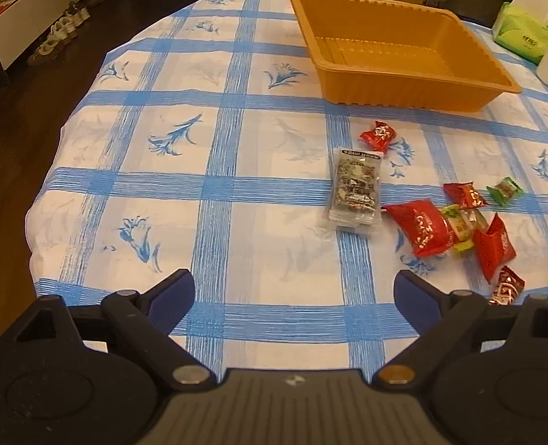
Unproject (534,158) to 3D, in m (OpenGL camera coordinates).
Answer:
(0.341, 0.076, -0.362)

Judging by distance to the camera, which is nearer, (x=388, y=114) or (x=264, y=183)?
(x=264, y=183)

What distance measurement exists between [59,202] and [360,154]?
11.28 inches

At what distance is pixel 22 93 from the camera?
4.863 ft

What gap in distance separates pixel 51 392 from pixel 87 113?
14.86 inches

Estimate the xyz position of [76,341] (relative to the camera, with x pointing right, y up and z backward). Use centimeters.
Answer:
(-4.6, -2.9, -6.9)

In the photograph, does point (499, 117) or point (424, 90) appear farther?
point (499, 117)

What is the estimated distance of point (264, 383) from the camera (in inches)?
2.39

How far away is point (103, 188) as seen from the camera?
29.6 cm

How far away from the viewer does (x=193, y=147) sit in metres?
0.33

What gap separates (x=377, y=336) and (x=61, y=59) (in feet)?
7.32

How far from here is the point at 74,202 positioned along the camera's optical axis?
287 millimetres

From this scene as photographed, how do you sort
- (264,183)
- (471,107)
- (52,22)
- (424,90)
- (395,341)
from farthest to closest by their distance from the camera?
(52,22)
(471,107)
(424,90)
(264,183)
(395,341)

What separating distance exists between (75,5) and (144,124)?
2.42 metres

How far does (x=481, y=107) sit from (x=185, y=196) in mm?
382

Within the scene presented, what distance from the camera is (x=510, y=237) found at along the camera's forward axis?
29.5cm

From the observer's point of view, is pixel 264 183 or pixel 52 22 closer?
pixel 264 183

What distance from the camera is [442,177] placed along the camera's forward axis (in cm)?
33.1

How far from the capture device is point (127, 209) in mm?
287

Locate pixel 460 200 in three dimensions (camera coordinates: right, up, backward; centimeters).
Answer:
(17.5, 1.8, -29.7)

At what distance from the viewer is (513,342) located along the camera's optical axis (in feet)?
0.20

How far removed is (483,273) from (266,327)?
7.33 inches

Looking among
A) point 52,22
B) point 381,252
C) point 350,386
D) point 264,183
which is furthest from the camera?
point 52,22
